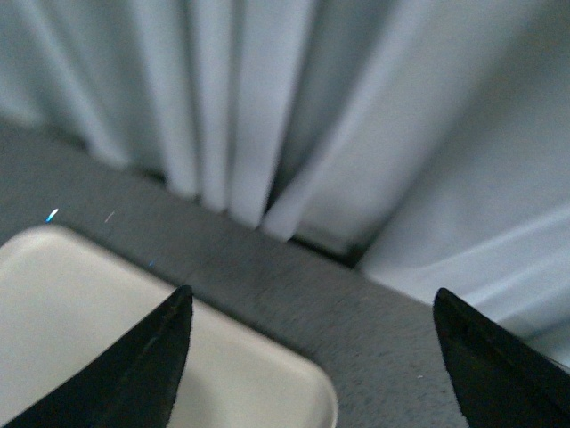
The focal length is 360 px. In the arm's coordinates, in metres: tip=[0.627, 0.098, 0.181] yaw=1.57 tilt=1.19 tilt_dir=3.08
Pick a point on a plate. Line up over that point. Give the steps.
Plate: pixel (267, 384)
Going straight down, the gripper lands at: (250, 415)
Error right in the picture ≈ 0.012 m
Error up in the picture ≈ 0.020 m
Picture right, in the arm's axes = (cos(yaw), sin(yaw)) = (cos(1.57), sin(1.57)) = (0.001, 1.000)
Picture up, in the arm's axes = (-sin(yaw), cos(yaw)) = (-1.000, 0.001)
Move = error right * picture right + error up * picture up = 0.012 * (0.001, 1.000) + 0.020 * (-1.000, 0.001) = (-0.020, 0.012) m
New position = tip + move = (0.627, 0.098) + (-0.020, 0.012) = (0.607, 0.110) m
Length of the move = sqrt((-0.020)^2 + 0.012^2) = 0.023 m
Lined up before the move (within 0.02 m)? 0.023 >= 0.02, so no
